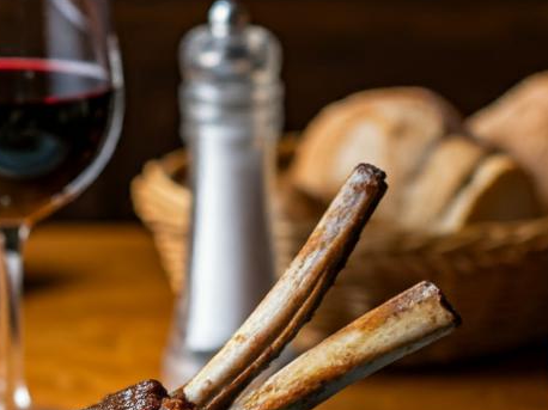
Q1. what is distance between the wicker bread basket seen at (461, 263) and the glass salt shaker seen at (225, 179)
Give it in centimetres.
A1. Best guess: 10.4 centimetres.

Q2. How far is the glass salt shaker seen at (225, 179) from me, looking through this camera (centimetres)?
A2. It's roughly 106.1 centimetres from the lens.

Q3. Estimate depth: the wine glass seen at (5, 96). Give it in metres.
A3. That's 0.980 metres.

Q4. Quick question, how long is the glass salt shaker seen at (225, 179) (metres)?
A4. around 0.151 metres

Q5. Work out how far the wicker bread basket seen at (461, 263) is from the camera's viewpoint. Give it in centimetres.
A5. That's 108.1 centimetres.

